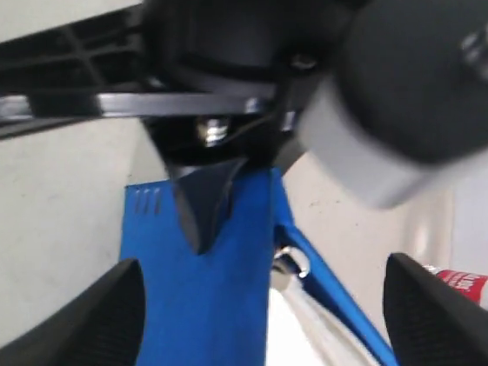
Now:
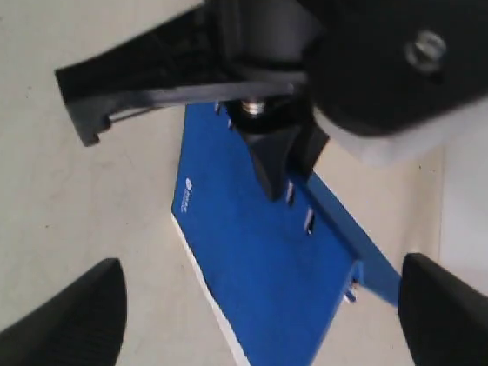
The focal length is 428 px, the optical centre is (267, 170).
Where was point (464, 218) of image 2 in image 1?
[483, 194]
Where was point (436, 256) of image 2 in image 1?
[449, 241]
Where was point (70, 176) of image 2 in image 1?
out of view
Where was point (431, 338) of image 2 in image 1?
on the gripper
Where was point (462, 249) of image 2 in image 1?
[481, 232]
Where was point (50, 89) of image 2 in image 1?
out of view
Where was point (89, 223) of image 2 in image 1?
out of view
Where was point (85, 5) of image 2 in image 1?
out of view
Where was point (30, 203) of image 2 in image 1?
out of view
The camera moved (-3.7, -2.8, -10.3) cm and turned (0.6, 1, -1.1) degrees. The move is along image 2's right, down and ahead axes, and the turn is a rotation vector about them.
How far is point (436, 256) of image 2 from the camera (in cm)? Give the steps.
Same point in image 1: (449, 241)
Lens distortion: small
With the camera's turn undone = (449, 241) rotated by (-0.6, -1, 1.1) degrees = (439, 248)
Disparity in y = 248 - 256 = -8 px, too small to triangulate
Estimated depth ≈ 59.6 cm
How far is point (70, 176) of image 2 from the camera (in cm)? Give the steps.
Same point in image 1: out of view, so can't triangulate
Estimated depth ≈ 34.9 cm
